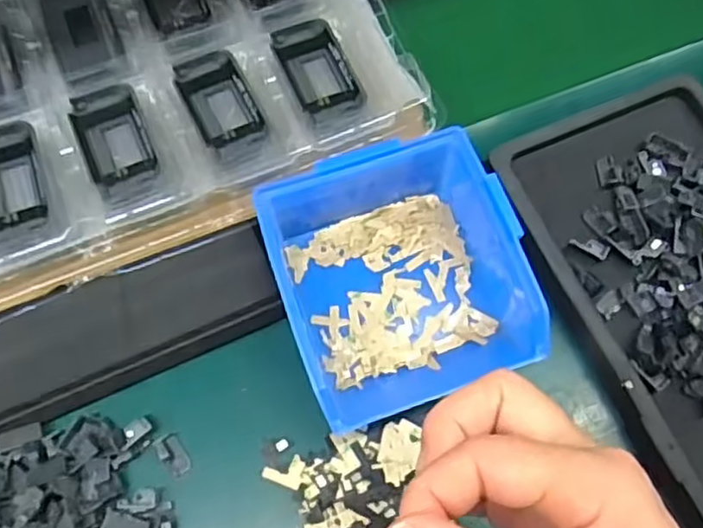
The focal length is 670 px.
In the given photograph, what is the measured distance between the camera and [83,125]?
38.6cm

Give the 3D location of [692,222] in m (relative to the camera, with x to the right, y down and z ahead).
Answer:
(0.202, -0.024, 0.380)

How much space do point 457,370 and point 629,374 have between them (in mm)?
94

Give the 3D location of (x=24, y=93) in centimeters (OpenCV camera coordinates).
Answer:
(-18.6, -9.7, 40.0)

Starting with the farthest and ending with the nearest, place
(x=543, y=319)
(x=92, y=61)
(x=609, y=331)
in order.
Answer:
(x=92, y=61), (x=609, y=331), (x=543, y=319)

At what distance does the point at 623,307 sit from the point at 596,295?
0.018 meters

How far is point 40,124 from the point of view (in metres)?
0.388

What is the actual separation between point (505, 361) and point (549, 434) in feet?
0.517

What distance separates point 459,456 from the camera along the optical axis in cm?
19.0

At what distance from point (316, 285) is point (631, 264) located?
18.7 cm

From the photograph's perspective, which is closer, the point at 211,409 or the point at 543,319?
the point at 543,319

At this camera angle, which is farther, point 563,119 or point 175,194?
point 563,119

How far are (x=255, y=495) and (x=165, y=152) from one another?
0.628ft

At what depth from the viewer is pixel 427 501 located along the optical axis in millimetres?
186

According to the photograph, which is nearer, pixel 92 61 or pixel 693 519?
pixel 693 519

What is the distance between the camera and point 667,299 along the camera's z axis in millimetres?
371

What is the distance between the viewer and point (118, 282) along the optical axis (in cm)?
37.9

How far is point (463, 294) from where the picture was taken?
396 millimetres

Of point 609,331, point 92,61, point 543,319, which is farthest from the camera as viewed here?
point 92,61

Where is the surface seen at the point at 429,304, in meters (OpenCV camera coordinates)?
(0.047, 0.024, 0.392)

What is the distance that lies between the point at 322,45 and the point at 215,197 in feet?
0.377

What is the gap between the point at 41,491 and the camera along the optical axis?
13.59 inches

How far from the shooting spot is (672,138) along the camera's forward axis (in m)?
0.408
